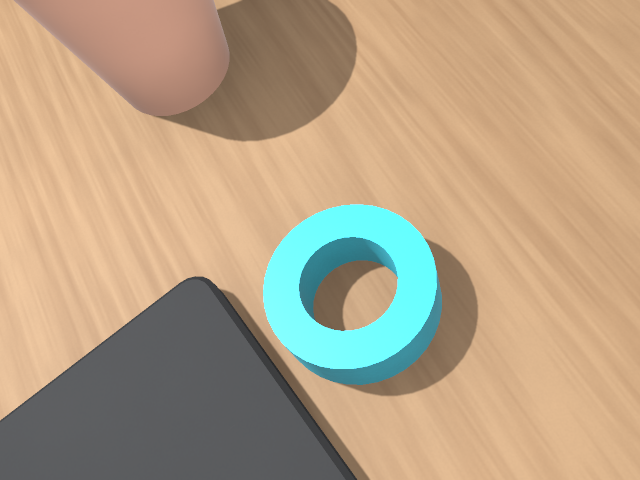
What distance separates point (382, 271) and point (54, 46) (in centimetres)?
19.9

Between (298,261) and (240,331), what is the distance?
0.030m

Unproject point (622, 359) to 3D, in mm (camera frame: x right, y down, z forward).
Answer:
(91, 36, 213)

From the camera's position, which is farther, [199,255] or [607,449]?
[199,255]

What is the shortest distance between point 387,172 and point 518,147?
0.155 ft

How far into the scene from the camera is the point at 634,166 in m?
0.238

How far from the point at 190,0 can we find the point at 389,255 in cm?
11.8

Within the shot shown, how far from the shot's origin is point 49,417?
23.6 centimetres

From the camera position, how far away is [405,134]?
0.266 meters

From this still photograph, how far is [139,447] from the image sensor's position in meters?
0.224

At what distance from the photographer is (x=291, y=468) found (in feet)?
0.690

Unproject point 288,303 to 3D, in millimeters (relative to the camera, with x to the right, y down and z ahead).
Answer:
(-10, 20, 226)

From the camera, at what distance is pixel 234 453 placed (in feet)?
0.710

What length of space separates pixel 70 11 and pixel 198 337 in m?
0.115

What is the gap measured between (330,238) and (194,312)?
53mm

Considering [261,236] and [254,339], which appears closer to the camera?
[254,339]

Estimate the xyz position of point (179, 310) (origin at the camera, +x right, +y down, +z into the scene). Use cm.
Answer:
(-4.8, 2.4, 24.2)

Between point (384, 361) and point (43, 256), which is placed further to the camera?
point (43, 256)

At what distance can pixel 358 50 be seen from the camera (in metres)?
0.288

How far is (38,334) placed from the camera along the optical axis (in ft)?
0.872

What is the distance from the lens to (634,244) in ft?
0.745

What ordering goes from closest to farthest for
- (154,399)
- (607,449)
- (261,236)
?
(607,449) < (154,399) < (261,236)

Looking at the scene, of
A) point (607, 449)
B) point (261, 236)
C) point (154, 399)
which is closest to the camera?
point (607, 449)
